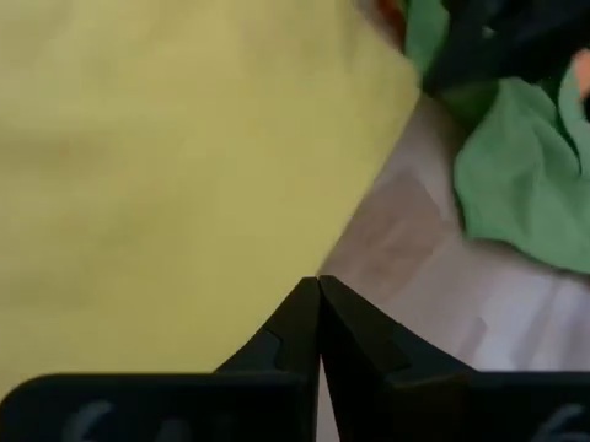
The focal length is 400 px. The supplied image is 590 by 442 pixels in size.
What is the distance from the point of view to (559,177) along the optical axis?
12.50 inches

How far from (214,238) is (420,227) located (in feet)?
0.40

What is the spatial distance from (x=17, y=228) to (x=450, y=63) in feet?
0.59

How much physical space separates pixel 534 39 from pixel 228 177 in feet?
0.46

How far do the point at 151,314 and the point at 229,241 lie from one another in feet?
0.13

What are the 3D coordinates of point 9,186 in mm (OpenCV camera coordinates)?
(-89, -11, 120)

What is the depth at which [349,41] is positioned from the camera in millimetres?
250

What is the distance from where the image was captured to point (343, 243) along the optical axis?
18.8cm

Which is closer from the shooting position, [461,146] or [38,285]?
[38,285]

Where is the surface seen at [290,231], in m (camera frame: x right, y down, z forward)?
(-0.002, 0.005, 0.173)

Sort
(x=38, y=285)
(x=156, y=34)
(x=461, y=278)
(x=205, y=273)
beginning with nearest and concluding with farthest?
(x=38, y=285)
(x=205, y=273)
(x=156, y=34)
(x=461, y=278)

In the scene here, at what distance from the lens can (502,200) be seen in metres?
0.28

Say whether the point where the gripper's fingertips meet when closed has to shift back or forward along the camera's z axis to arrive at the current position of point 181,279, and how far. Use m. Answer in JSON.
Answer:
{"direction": "forward", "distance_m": 0.029}

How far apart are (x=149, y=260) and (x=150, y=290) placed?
0.034ft

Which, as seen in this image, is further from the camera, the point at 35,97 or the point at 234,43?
the point at 234,43

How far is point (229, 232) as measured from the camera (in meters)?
0.16

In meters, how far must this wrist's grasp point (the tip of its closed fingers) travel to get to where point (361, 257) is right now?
0.09

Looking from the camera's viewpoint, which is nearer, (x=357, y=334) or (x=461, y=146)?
(x=357, y=334)

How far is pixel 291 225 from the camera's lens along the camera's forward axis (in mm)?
174

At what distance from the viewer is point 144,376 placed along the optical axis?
0.03 m

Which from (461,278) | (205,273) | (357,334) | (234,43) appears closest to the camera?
(357,334)

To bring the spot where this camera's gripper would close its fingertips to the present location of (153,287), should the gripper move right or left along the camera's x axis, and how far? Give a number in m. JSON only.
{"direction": "left", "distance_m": 0.054}

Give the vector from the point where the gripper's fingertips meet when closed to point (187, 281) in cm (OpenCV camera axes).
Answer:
(-4.4, 0.2, 3.0)

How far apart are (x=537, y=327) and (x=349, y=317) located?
0.737 ft

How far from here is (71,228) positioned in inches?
4.94

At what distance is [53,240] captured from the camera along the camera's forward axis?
12.1cm

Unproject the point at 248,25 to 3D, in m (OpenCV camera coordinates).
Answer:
(-0.024, -0.102, 0.206)
